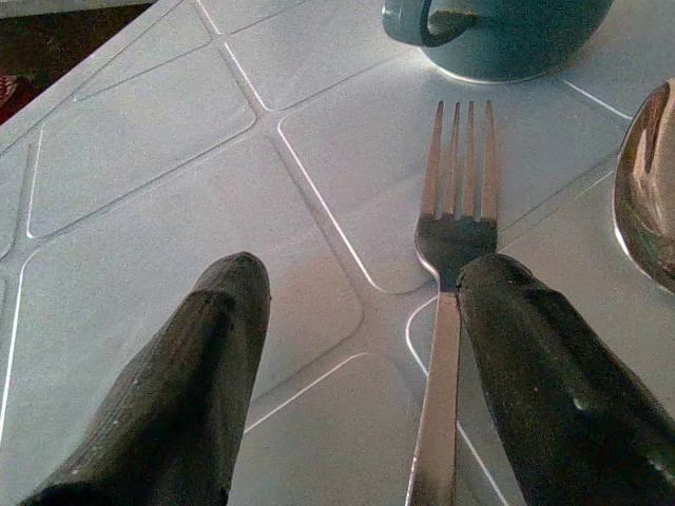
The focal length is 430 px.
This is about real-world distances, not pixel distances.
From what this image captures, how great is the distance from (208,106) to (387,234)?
4.54 inches

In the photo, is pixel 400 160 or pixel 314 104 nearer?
pixel 400 160

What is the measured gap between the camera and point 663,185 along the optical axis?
10.1 centimetres

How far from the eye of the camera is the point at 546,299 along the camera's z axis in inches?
2.98

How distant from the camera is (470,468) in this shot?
8.8 centimetres

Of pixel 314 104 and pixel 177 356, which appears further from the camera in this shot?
pixel 314 104

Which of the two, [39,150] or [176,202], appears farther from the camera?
[39,150]

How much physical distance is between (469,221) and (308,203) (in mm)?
52

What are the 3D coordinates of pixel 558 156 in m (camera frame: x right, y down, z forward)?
(0.072, -0.029, 0.136)

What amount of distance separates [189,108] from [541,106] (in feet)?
0.489

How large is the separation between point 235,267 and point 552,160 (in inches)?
4.14

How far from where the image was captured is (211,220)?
14.6 cm

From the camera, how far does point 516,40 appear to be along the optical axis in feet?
0.477

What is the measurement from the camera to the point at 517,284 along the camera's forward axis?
8.7 cm

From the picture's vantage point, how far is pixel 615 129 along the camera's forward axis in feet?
0.458

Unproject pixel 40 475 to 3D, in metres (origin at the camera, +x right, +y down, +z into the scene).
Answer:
(-0.069, 0.053, 0.099)

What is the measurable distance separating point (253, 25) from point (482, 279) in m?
0.215

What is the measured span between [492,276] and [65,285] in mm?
130

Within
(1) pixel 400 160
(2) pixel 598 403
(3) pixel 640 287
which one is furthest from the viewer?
(1) pixel 400 160

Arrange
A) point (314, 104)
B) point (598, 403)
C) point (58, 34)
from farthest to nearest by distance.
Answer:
point (58, 34) → point (314, 104) → point (598, 403)

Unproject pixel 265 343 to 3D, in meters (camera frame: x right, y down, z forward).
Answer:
(-0.018, 0.025, 0.112)

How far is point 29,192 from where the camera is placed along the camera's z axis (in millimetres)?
175

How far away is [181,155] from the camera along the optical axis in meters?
0.173
